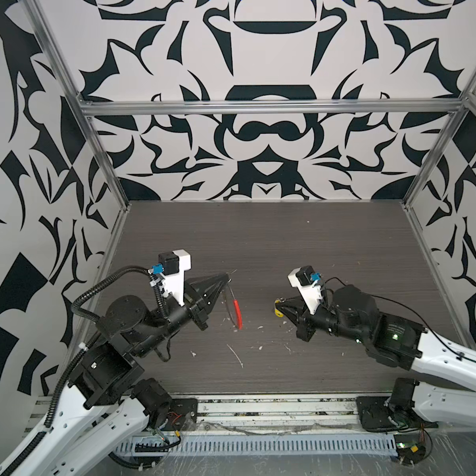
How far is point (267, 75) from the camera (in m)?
0.895
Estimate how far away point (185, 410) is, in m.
0.753
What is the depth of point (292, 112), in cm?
100.0
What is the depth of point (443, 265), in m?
1.081
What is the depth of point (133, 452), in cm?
70.8
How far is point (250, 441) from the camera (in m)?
0.717
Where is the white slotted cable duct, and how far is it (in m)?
(369, 444), 0.716 m
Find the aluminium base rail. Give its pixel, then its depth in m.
(220, 415), 0.763 m
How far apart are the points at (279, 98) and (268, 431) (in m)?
0.937
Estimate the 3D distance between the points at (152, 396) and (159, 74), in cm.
85.9
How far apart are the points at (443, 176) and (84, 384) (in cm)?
118.9
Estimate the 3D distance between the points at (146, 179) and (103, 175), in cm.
15.5
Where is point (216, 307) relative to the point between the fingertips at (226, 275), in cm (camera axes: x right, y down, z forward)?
-1.7, 5.8, -2.0
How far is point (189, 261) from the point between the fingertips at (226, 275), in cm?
10.6
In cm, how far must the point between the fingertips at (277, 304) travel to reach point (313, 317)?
10.9
